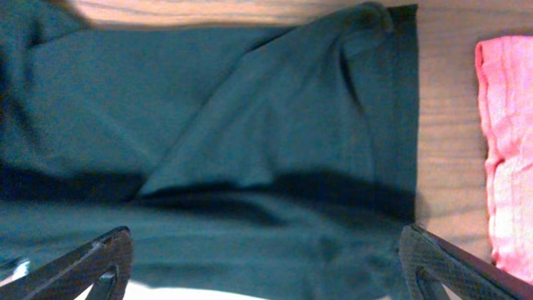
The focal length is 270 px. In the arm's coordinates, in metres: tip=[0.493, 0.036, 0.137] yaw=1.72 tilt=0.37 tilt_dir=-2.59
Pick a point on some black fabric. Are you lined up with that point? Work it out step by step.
Black fabric: at (236, 129)
Where the gripper would land: (288, 174)
Offset right in the image ≈ -0.048 m
Offset up in the image ≈ 0.038 m
Image right, in the arm's axes = (cos(yaw), sin(yaw)) = (cos(1.72), sin(1.72)) = (-0.149, 0.989)
Image up, in the arm's axes = (-sin(yaw), cos(yaw)) = (-0.989, -0.149)
Move = offset right × image right + offset up × image up = -0.048 × (-0.149, 0.989) + 0.038 × (-0.989, -0.149) = (-0.030, -0.053) m
Goal = tip + move = (0.493, 0.036) + (-0.030, -0.053) = (0.463, -0.017) m
Length of the move = √((-0.030)² + (-0.053)²) = 0.061 m
Lined up (within 0.02 m)? 0.061 ≥ 0.02, so no
